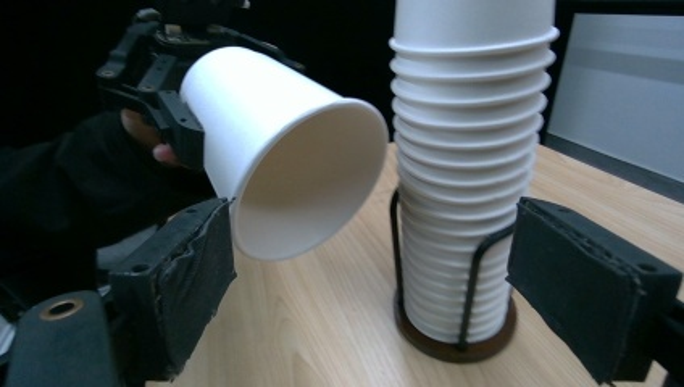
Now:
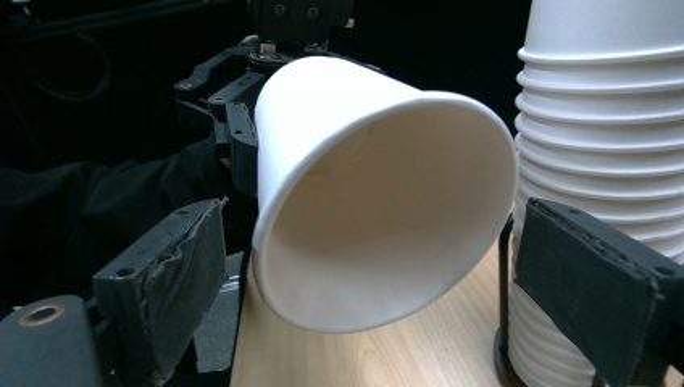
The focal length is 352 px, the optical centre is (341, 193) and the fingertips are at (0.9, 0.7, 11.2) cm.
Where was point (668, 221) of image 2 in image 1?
[502, 184]
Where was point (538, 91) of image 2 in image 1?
[406, 78]
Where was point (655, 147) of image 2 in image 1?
[488, 125]
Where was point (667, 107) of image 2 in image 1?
[494, 93]
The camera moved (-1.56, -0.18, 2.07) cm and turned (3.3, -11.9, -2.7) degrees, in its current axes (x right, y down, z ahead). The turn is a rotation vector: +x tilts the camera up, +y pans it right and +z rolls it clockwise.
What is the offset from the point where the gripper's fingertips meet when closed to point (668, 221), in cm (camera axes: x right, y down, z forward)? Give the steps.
In image 1: (502, 184)
Lens distortion: small
With the camera's turn undone = (502, 184) rotated by (-3.3, 11.9, 2.7) degrees = (601, 215)
Shift in x = 601 - 668 = -67 px
Pixels from centre = 601 - 341 = 260 px
Depth = (focal length × move right - pixels from centre × move ahead) / shift = (352 × (-1.56) - 260 × 2.07) / (-67) = (-549.12 - 538.2) / (-67) = -1087.32 / (-67) = 16.2 cm
Right of the camera ≈ 15.2 cm
Down from the camera ≈ 1.3 cm
From the fingertips = (right, down, depth) - fingertips = (15.2, 1.3, 16.2) - (0.9, 0.7, 11.2) = (14.3, 0.6, 5.0) cm
Between the fingers? no
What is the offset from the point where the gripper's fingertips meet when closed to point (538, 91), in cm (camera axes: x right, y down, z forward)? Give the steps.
In image 1: (406, 78)
Lens distortion: small
With the camera's turn undone = (406, 78) rotated by (-3.3, 11.9, 2.7) degrees = (489, 99)
Shift in x = 489 - 538 = -49 px
Pixels from centre = 489 - 341 = 148 px
Depth = (focal length × move right - pixels from centre × move ahead) / shift = (352 × (-1.56) - 148 × 2.07) / (-49) = (-549.12 - 306.36) / (-49) = -855.48 / (-49) = 17.5 cm
Right of the camera = (x - centre x) × depth / focal length = (538 - 341) × 17.5 / 352 = 9.8 cm
Down from the camera = (y - centre y) × depth / focal length = (91 - 193) × 17.5 / 352 = -5.1 cm
From the fingertips = (right, down, depth) - fingertips = (9.8, -5.1, 17.5) - (0.9, 0.7, 11.2) = (8.9, -5.8, 6.3) cm
Between the fingers? no
